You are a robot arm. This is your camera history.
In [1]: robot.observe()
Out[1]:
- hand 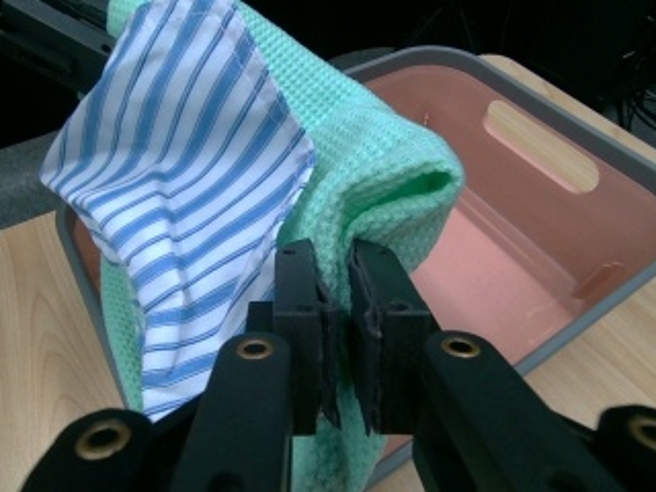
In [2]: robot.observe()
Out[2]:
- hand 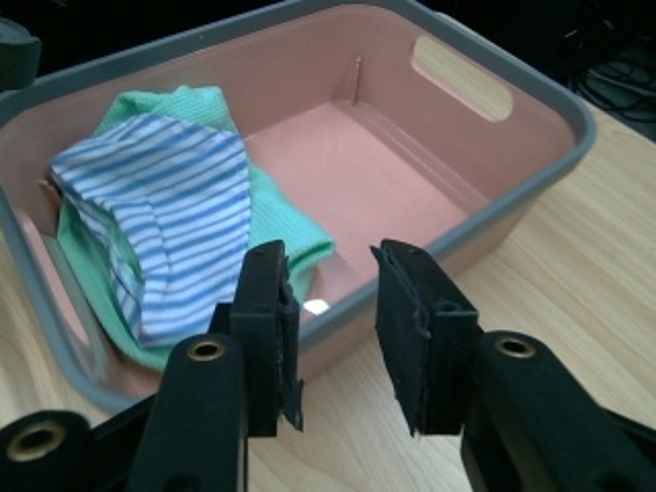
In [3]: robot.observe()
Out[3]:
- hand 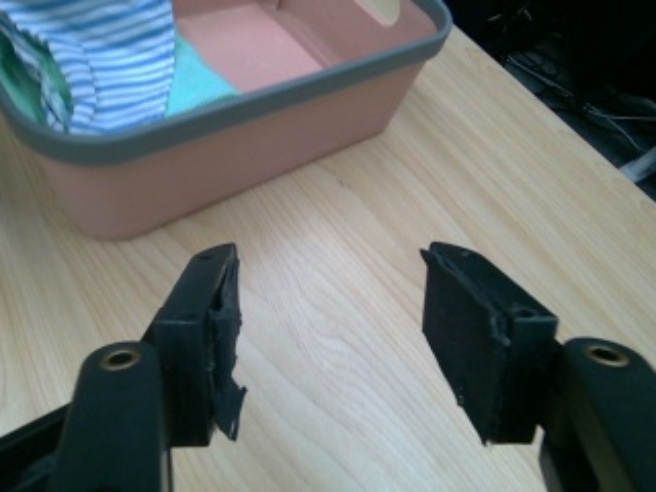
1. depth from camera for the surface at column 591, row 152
41.6 cm
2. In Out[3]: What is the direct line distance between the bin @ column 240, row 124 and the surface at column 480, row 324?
17.8 cm
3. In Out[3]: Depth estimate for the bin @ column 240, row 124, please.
22.3 cm
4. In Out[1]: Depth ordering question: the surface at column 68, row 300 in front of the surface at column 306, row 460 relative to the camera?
no
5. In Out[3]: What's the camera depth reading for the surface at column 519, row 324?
7.0 cm
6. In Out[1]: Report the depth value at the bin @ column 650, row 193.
24.1 cm
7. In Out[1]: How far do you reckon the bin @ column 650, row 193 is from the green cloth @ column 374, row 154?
21.0 cm
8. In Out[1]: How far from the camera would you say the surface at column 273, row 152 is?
12.2 cm
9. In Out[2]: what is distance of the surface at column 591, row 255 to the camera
29.9 cm
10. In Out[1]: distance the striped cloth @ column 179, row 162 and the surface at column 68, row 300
19.4 cm
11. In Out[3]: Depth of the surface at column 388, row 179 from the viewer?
33.1 cm
